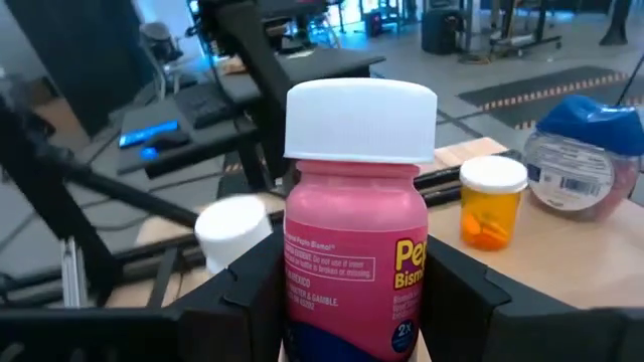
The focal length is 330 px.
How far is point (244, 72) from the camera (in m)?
1.03
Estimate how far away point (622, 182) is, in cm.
24.3
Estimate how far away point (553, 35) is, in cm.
454.0
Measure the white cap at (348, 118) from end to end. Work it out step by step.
Actual size ≈ 3.6 cm
Endpoints: (287, 116), (435, 123)
Size in the image = sqrt((435 - 287)^2 + (123 - 116)^2) = 148 px
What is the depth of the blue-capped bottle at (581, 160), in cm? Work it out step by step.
Actual size ≈ 9.4 cm
Endpoints: (569, 216), (595, 102)
Size in the image = sqrt((595 - 569)^2 + (216 - 102)^2) = 117 px
Depth = focal length * actual size / size in the image = 330 * 9.4 / 117 = 26.5 cm
